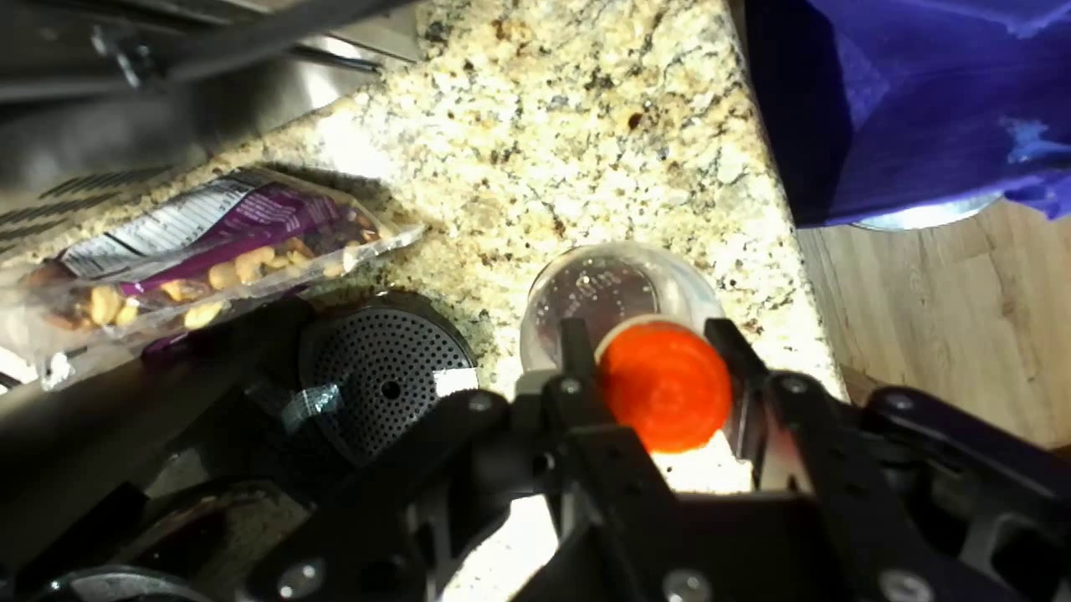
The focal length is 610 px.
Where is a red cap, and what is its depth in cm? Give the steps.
Pixel: (663, 373)
Opposite edges: (614, 336), (715, 431)
Span in pixels = √((715 - 614)² + (431 - 336)²) = 139 px
Physical span ≈ 3.3 cm
Distance from the camera = focal length · physical span / span in pixels = 610 · 3.3 / 139 = 14.5 cm
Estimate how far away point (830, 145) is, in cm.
50.2
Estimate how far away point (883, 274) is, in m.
1.264
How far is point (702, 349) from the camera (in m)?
0.149
